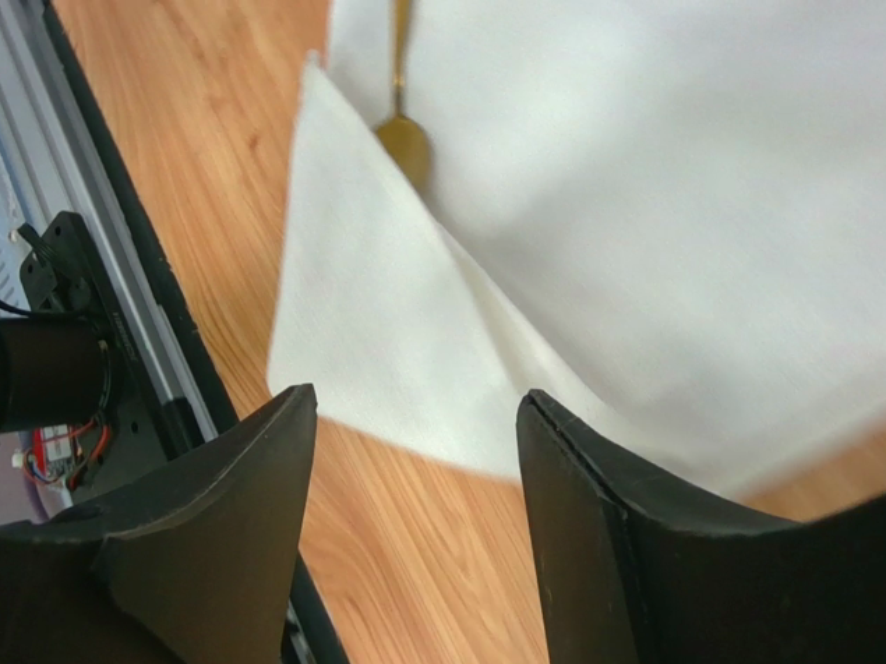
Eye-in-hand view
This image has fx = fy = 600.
Operator: Distance from the jaw tips to the spoon at <399, 133> along the approach axis in inches? Just the number.
Robot: 5.7
Operator: what's the forward distance to the white napkin at <705, 250> from the fingertips along the approach axis
I need it in inches. Just the number.
Robot: 2.5
Operator: How far do I shift left or right to line up with the white napkin at <705, 250> in inches? Just the number. Positive means right.
Robot: +3.8
